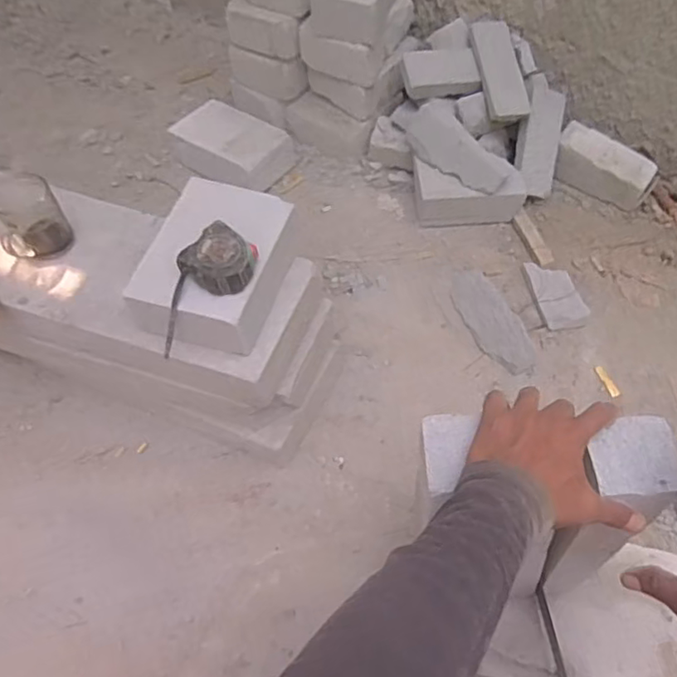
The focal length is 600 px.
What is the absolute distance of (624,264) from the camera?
43.10 inches

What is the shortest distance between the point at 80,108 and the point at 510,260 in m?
0.98

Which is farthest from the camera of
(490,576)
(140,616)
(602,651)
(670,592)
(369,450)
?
(369,450)

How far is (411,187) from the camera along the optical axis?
3.991 feet

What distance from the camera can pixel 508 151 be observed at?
1.20 m

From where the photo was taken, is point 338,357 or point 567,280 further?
point 567,280

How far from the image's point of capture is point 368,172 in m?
1.26

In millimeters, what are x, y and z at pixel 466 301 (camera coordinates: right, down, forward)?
(226, -62, 1036)

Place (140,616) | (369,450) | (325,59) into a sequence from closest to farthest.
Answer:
(140,616), (369,450), (325,59)

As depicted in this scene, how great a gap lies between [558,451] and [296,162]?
3.197ft

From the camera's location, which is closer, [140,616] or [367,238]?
[140,616]

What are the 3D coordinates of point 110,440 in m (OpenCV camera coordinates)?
(-0.334, 0.156, 0.948)

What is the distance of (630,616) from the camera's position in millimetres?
693

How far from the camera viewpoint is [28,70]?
1.41 metres

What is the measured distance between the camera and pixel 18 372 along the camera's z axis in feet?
3.36

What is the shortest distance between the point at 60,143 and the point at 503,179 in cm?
92.8

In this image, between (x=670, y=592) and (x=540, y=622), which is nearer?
(x=670, y=592)

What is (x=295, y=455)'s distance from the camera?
91.7cm

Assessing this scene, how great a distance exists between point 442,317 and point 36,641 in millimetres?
750

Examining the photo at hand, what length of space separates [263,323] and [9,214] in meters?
0.33

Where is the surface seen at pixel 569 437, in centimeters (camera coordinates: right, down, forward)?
(19.2, 8.2, 47.4)

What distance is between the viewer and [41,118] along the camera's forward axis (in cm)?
139.6

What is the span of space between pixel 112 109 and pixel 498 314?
0.98m
